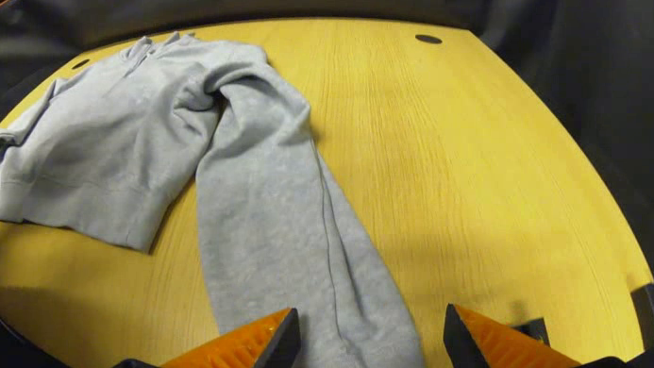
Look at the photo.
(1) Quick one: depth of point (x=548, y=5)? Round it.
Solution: 50 centimetres.
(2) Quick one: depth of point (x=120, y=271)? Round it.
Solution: 19 centimetres.
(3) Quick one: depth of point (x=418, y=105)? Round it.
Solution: 35 centimetres.
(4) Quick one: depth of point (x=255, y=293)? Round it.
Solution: 18 centimetres.
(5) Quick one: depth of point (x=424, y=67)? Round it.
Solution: 43 centimetres.
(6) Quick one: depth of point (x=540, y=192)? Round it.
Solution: 25 centimetres.
